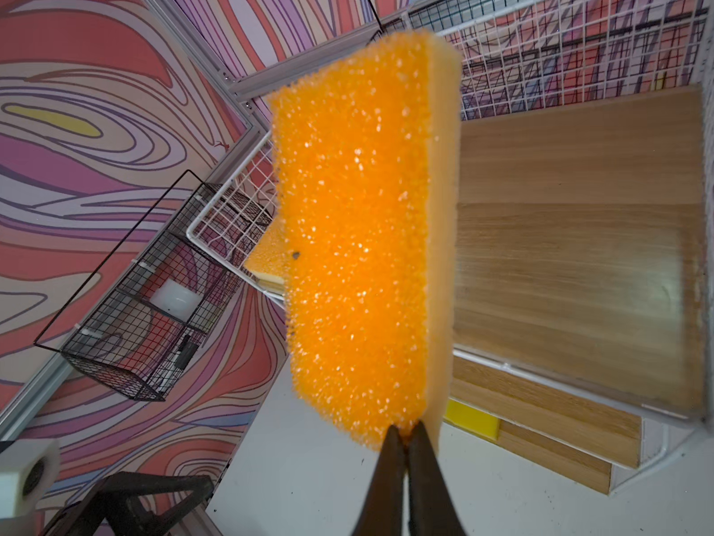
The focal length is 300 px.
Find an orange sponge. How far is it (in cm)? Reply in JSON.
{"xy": [366, 121], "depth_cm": 7.9}
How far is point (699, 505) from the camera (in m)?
0.363
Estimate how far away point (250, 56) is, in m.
0.590
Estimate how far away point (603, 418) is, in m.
0.245
